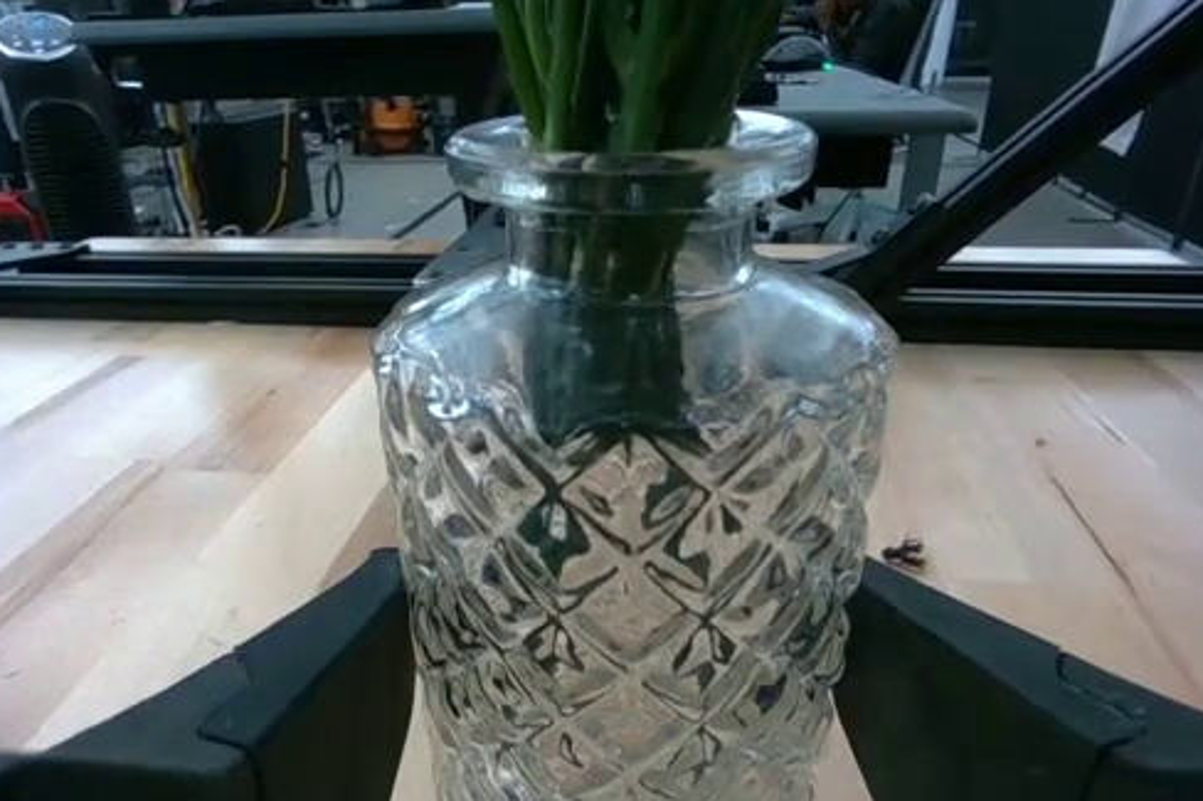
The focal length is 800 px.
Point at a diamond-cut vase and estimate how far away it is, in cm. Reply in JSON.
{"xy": [632, 437], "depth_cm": 7.1}
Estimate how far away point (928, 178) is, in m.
0.724
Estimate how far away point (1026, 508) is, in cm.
25.3
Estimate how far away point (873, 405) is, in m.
0.081
